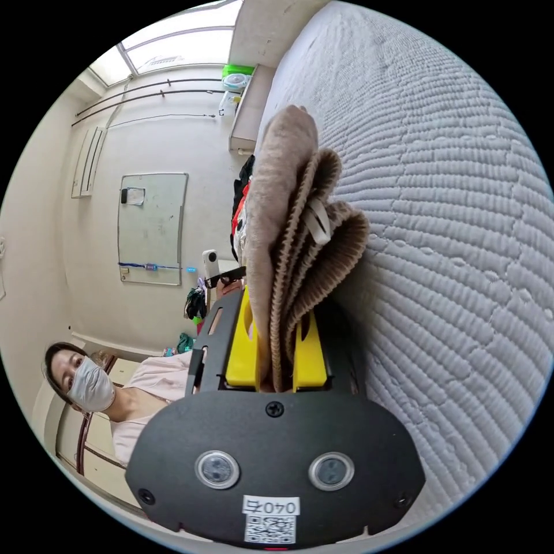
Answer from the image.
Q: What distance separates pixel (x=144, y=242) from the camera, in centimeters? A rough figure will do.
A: 146 cm
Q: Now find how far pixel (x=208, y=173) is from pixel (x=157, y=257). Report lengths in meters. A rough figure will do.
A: 1.11 m
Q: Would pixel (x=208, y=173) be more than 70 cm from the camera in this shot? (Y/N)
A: Y
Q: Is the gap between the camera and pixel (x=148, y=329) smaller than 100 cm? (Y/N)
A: N
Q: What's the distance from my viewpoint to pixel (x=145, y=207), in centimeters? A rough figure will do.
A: 134 cm
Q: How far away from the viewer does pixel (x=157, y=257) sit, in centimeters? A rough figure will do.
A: 157 cm
